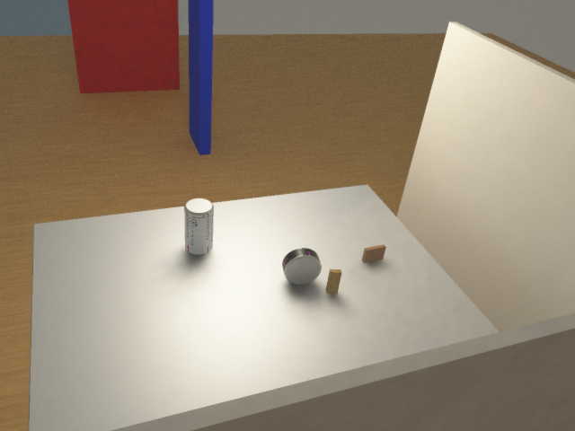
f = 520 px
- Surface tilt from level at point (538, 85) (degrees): 90
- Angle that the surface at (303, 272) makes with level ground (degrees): 90
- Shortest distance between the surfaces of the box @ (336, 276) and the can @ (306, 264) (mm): 23
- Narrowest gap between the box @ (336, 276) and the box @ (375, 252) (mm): 126
